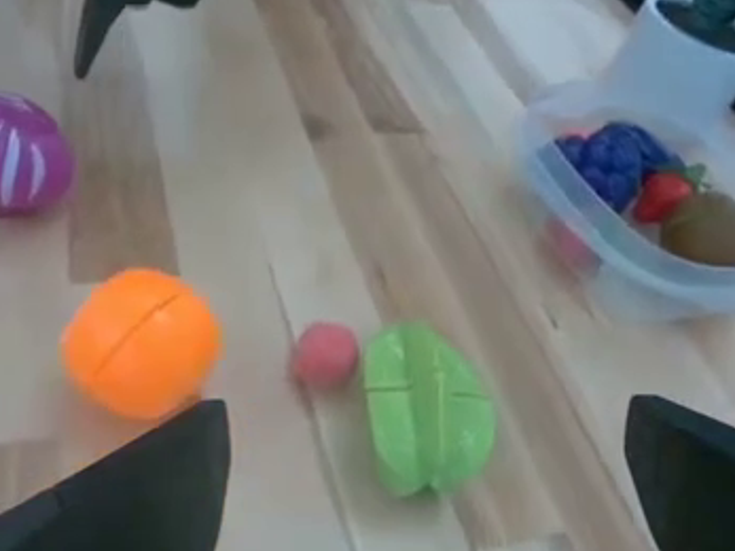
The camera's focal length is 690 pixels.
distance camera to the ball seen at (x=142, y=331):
23cm
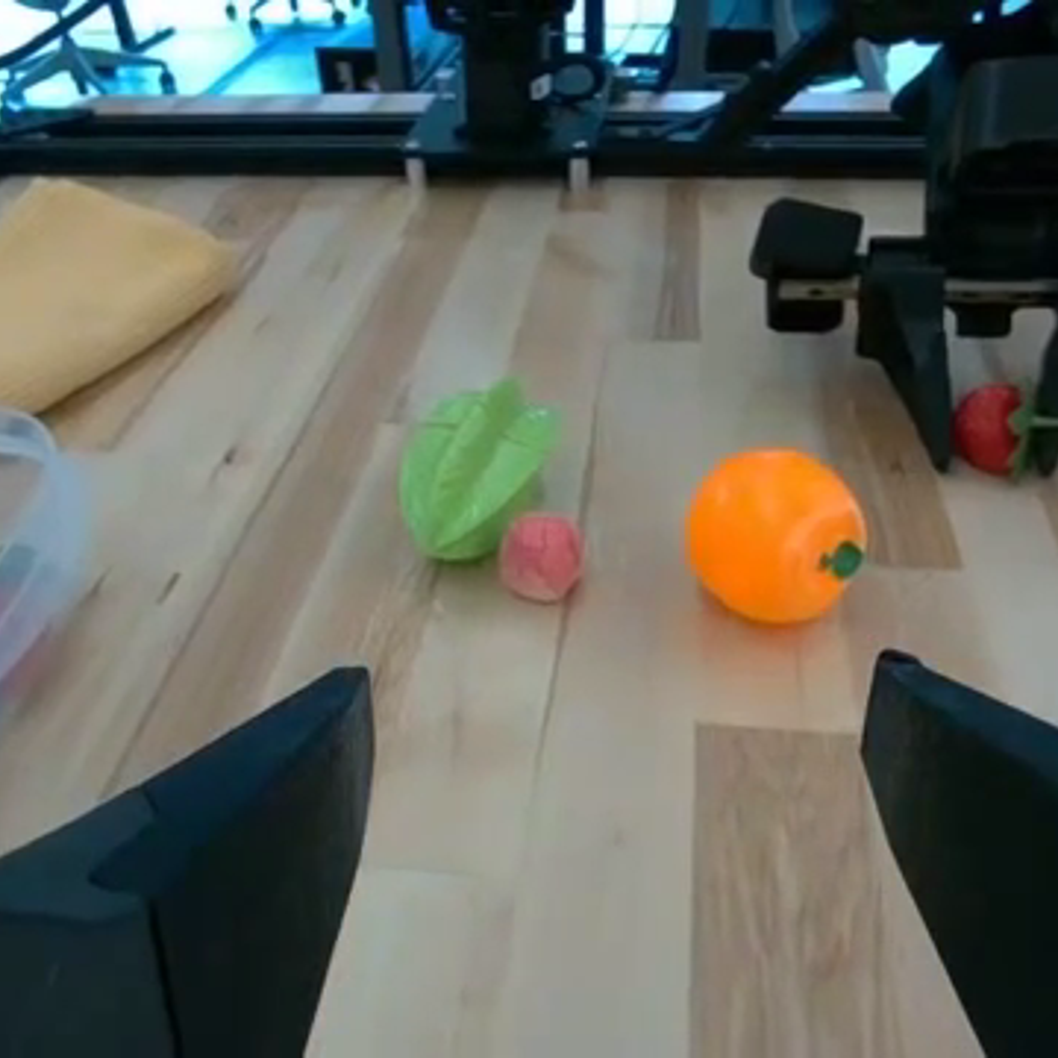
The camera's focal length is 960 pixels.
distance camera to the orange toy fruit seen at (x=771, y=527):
29cm
